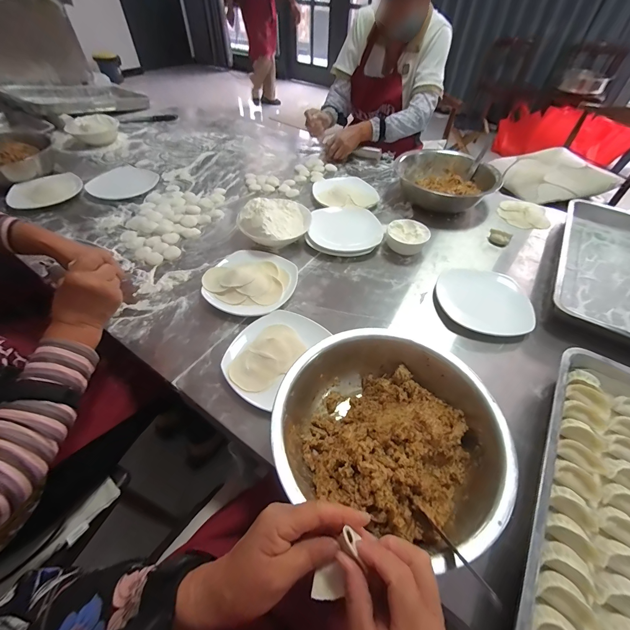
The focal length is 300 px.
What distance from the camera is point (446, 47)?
96.5cm

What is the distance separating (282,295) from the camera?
2.007 feet

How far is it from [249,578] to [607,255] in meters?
0.983

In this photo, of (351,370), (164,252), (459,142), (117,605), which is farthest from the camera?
(459,142)

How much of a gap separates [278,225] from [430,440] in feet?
1.706

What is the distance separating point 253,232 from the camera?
664mm

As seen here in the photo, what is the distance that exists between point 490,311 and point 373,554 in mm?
501

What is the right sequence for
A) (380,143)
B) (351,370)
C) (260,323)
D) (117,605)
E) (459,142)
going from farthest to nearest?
1. (459,142)
2. (380,143)
3. (260,323)
4. (351,370)
5. (117,605)

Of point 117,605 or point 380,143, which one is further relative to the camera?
point 380,143

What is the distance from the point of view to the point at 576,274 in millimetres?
688

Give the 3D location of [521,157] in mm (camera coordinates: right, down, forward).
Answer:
(953, -725, 1399)

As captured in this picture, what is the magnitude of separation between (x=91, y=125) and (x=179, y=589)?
139.7 centimetres

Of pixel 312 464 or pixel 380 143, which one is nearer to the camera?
pixel 312 464

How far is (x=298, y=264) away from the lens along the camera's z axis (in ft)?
2.263

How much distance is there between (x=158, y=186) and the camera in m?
0.910

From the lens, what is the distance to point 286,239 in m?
0.674

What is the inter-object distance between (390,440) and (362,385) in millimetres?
112

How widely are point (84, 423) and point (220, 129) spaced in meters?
1.228

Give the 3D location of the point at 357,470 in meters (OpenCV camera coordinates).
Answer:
(0.052, 0.190, 0.371)

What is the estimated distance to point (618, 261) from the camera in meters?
0.730

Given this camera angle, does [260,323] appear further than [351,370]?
Yes

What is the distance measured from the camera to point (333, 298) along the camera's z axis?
2.072ft

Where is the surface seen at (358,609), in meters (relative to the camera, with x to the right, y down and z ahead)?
(0.031, 0.210, 0.216)
